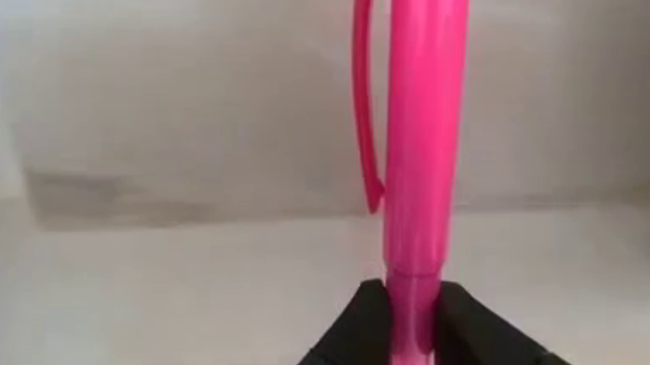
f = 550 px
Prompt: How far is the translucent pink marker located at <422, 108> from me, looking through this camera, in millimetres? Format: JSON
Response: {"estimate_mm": 81}

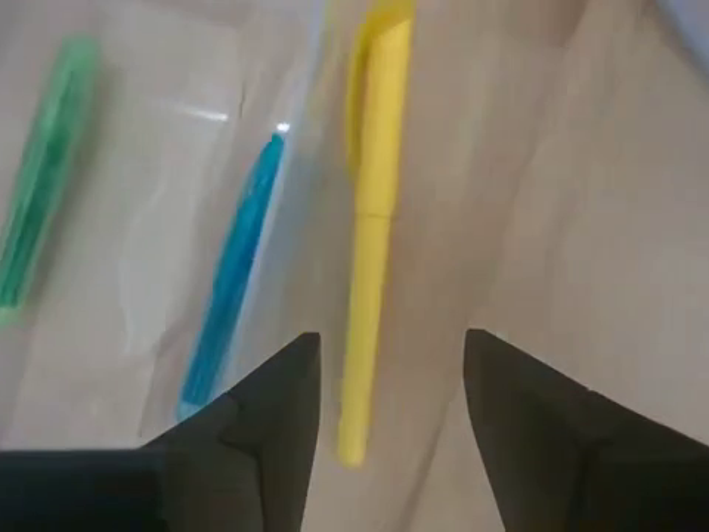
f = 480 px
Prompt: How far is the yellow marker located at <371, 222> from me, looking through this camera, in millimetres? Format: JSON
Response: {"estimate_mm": 131}

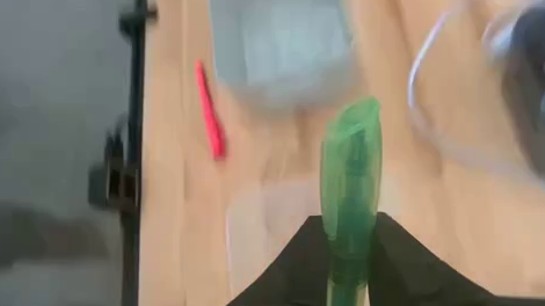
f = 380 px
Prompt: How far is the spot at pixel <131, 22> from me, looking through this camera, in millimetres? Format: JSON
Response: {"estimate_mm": 556}

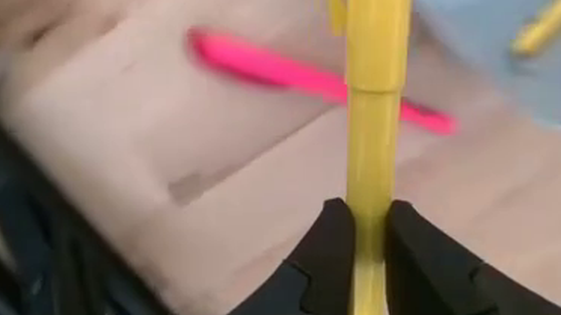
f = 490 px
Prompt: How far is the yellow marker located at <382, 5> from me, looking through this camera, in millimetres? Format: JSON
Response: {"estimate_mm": 81}

